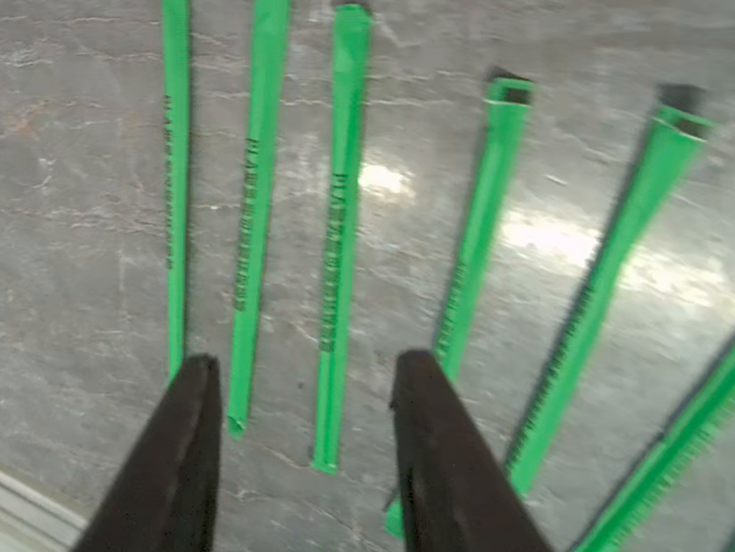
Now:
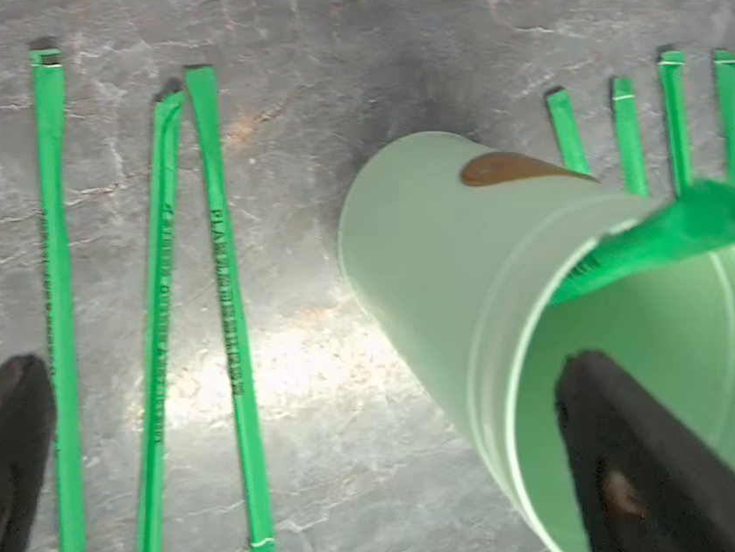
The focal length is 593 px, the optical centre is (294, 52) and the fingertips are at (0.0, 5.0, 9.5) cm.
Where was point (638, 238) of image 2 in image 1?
out of view
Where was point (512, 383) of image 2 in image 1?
out of view
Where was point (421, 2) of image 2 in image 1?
out of view
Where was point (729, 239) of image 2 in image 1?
out of view
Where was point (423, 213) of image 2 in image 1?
out of view
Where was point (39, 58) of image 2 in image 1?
[672, 115]
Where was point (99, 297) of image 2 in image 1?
[611, 387]
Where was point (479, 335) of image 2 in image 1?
out of view
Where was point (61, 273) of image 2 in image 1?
[583, 348]
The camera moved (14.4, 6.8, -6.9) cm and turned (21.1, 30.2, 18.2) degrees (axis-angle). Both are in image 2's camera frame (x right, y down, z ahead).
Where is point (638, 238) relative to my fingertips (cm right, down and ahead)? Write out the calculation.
Match in image 1: out of view, so can't triangulate
Estimated depth: about 14.9 cm
Right of the camera: about 8.6 cm
Down from the camera: about 4.4 cm
Offset = (right, down, depth) - fingertips = (8.6, 4.4, 14.9) - (0.0, 5.0, 9.5) = (8.6, -0.6, 5.4) cm
Between the fingers? no
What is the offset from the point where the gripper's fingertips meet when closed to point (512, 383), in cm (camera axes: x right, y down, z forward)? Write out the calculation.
Match in image 1: out of view, so can't triangulate
Estimated depth: about 16.3 cm
Right of the camera: about 6.0 cm
Down from the camera: about 8.5 cm
Offset = (right, down, depth) - fingertips = (6.0, 8.5, 16.3) - (0.0, 5.0, 9.5) = (6.0, 3.5, 6.8) cm
Between the fingers? no
